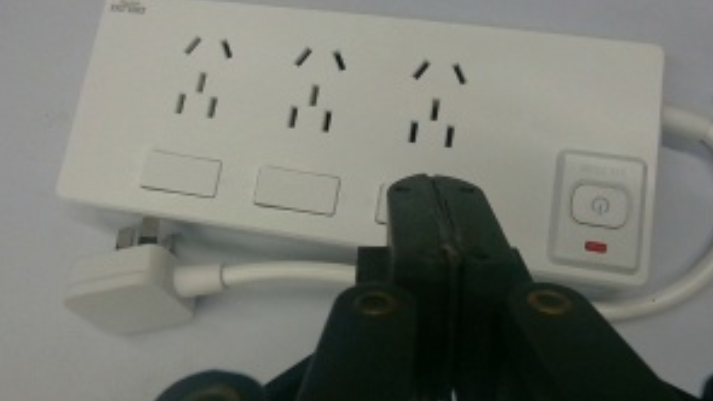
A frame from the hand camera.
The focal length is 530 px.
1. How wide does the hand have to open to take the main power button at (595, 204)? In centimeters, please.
1.8 centimeters
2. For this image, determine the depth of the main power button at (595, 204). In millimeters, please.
171 millimeters
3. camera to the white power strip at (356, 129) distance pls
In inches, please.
7.4 inches
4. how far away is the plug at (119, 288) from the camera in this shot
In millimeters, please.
174 millimeters
